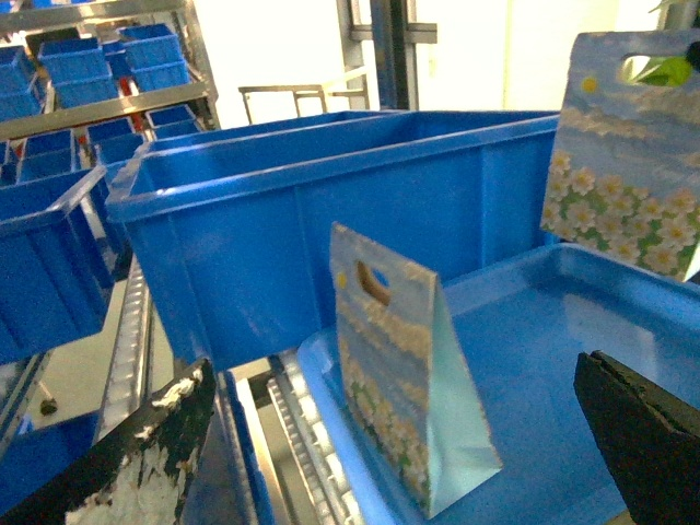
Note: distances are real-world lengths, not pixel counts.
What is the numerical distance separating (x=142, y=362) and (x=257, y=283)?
0.227 metres

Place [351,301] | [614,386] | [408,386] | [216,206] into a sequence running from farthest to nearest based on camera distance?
[216,206]
[351,301]
[408,386]
[614,386]

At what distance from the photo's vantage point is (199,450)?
92 mm

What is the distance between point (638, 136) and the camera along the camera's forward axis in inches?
11.82

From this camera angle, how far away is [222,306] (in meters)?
0.375

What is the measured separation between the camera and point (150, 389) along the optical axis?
1.611ft

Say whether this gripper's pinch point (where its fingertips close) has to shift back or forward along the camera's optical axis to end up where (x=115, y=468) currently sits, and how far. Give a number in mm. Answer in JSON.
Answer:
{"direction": "back", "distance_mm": 34}

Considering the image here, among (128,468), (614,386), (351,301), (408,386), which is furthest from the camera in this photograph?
(351,301)

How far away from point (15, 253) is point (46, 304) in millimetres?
71

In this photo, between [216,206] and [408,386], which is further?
[216,206]

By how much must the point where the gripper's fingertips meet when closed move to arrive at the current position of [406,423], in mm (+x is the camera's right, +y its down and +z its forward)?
(18, 64, 152)

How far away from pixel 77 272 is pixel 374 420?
448mm

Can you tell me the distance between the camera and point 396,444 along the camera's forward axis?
0.899 feet

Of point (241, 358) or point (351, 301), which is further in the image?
point (241, 358)

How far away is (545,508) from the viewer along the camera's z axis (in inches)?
9.96

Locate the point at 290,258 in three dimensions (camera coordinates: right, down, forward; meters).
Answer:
(-0.059, -0.012, 0.380)

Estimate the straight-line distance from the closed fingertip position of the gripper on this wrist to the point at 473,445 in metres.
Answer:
0.184

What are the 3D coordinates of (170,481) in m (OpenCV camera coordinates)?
(-0.035, 0.038, 0.080)

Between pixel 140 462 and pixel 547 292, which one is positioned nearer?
pixel 140 462

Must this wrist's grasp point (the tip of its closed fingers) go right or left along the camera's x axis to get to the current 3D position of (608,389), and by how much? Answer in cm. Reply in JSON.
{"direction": "right", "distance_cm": 4.3}

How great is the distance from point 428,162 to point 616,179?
0.155 meters

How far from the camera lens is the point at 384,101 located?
2.920 feet

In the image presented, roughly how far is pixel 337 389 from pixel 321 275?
102 mm

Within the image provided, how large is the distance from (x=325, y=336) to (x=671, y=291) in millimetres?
306

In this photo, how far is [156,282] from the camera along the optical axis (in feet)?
1.149

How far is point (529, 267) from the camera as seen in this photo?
477 mm

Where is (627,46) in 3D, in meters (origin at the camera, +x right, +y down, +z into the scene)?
(0.175, -0.148, 0.285)
